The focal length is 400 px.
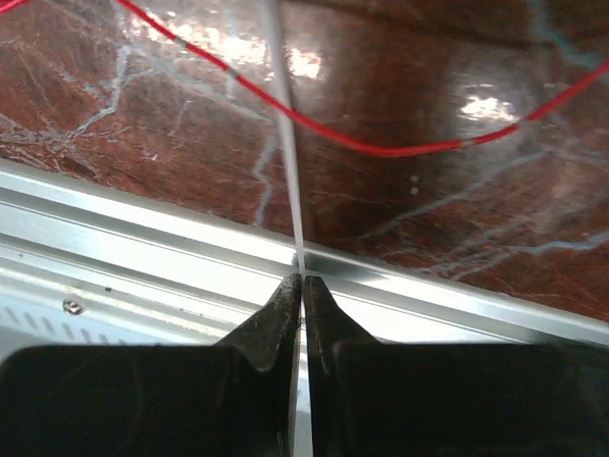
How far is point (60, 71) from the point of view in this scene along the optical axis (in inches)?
4.68

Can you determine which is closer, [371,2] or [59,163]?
[371,2]

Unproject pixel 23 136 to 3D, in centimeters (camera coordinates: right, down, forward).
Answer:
(-9.7, -3.2, 13.8)

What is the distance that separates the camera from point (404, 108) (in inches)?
4.08

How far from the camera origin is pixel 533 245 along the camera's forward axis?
4.81 inches

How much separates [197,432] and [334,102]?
0.093 metres

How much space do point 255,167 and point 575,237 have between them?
0.099 m

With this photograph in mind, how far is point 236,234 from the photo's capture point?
0.479 ft

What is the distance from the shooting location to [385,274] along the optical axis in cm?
14.3

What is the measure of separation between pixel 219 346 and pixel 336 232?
104mm

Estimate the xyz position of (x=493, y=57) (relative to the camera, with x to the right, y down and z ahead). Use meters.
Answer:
(0.043, -0.039, 0.092)

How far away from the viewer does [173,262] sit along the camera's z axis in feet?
0.536

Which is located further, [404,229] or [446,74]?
[404,229]

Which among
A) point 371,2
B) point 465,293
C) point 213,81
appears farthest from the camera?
point 465,293

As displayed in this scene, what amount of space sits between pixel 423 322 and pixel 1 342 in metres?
0.261

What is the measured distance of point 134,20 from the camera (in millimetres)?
104

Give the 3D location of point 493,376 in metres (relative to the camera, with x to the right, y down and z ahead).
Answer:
(0.015, 0.012, 0.032)

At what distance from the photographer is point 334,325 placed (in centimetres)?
9.2

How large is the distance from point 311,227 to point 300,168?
0.077 feet

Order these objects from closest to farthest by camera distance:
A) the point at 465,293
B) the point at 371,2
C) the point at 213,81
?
1. the point at 371,2
2. the point at 213,81
3. the point at 465,293

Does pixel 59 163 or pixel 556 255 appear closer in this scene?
pixel 556 255

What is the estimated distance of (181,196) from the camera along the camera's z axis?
14.1 cm

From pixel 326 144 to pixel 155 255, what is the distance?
0.294 ft
